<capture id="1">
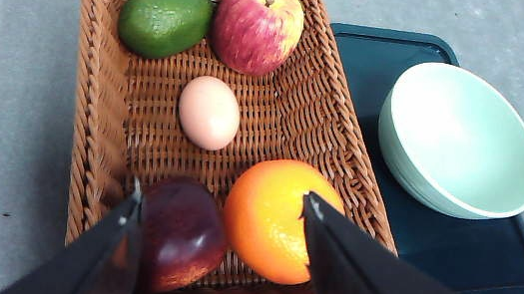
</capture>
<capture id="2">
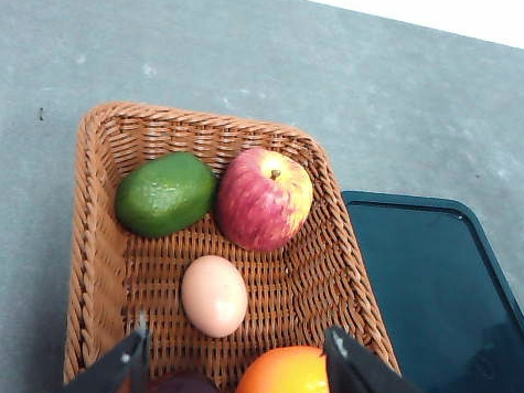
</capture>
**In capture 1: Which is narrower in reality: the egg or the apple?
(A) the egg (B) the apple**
A

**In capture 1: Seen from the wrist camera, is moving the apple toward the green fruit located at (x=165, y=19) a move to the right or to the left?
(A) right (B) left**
B

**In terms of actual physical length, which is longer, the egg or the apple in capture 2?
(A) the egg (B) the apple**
B

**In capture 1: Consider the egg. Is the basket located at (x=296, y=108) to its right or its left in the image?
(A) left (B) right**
B

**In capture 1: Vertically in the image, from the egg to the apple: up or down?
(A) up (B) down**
A

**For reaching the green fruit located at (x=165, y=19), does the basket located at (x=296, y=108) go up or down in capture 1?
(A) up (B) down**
A

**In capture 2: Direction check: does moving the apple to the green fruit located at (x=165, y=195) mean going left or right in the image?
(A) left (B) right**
A

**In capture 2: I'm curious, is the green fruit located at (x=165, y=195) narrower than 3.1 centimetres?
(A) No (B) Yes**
A

